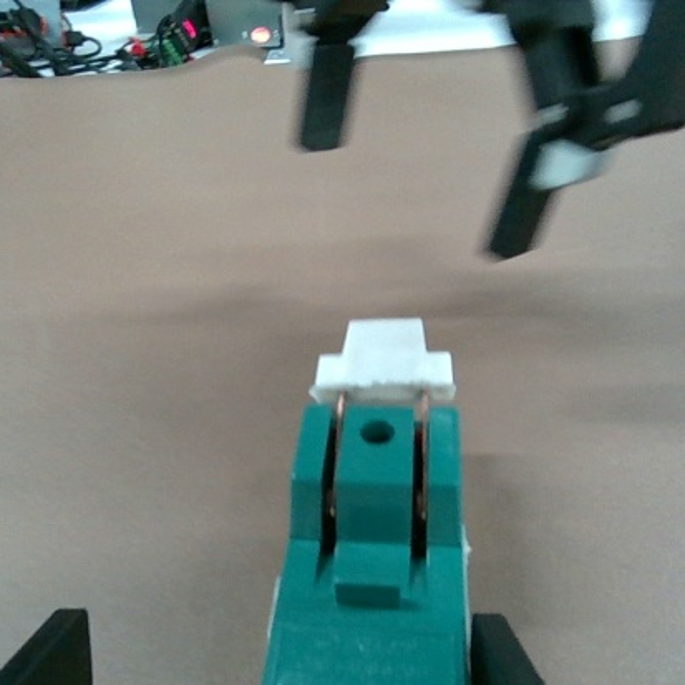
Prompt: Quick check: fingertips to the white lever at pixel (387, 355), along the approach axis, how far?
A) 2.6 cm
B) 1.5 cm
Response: A)

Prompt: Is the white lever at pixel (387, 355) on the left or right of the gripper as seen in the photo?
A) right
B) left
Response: A)

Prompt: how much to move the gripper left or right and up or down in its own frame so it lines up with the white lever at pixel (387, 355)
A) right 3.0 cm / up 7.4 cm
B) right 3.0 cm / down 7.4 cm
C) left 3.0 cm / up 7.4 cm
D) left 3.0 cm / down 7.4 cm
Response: A)

